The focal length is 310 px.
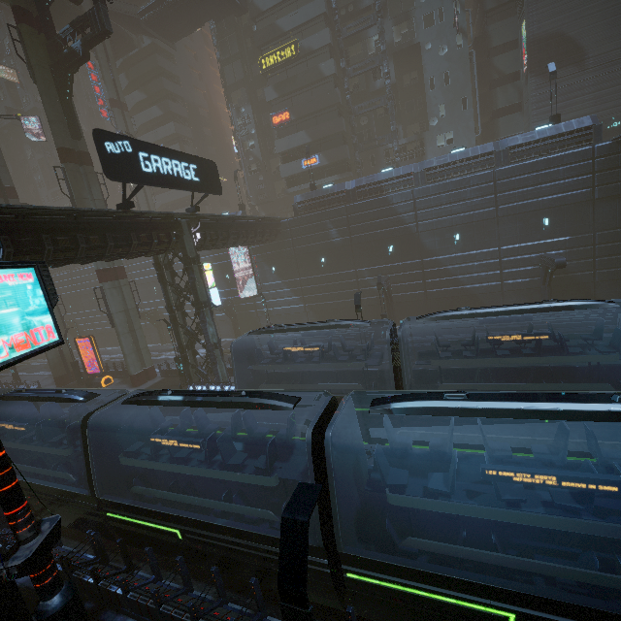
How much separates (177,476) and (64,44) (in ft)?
98.8

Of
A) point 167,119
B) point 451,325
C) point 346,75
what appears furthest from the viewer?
point 167,119

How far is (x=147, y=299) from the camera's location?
41.2 meters

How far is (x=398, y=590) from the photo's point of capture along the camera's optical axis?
6.57 m

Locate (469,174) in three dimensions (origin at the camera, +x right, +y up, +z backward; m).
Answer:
(12.72, 10.93, -24.89)

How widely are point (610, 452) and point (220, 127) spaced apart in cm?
6599

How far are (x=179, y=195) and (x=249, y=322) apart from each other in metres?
27.1

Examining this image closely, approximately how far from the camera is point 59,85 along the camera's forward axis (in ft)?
73.7

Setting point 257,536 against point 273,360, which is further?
point 273,360

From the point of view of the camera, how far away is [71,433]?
36.6 ft

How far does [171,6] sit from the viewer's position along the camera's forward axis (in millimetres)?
35562

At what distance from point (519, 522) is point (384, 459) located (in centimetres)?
253

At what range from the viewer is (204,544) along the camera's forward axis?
873cm

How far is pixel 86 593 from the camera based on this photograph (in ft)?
29.7

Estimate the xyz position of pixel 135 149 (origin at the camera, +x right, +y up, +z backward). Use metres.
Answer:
(-7.95, 7.29, -14.09)

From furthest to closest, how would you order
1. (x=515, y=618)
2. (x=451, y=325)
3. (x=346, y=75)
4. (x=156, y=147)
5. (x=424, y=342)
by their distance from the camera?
(x=346, y=75) → (x=451, y=325) → (x=424, y=342) → (x=156, y=147) → (x=515, y=618)

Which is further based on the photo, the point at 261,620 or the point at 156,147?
the point at 156,147

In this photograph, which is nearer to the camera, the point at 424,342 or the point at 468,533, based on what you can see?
the point at 468,533

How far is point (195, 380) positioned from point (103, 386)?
31.0 ft

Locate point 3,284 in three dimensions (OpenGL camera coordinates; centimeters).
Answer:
(-464, 39, -470)

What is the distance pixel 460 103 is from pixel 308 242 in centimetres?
2306

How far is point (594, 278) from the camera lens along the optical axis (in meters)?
23.6

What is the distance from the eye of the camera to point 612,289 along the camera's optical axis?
76.2 feet
